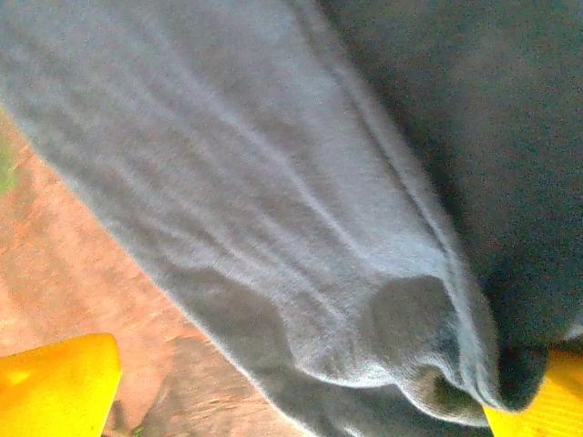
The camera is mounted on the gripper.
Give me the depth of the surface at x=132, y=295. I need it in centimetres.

The camera is 16.6 centimetres from the surface at x=132, y=295.

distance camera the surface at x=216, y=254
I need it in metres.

Looks like 0.122 metres.

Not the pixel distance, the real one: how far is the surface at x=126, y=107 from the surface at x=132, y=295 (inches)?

About 3.7 inches.

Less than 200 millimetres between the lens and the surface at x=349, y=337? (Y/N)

Y

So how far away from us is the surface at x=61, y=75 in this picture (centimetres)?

The surface at x=61, y=75 sits about 11.3 centimetres away.

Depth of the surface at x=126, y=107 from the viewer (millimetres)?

It's roughly 107 millimetres from the lens.

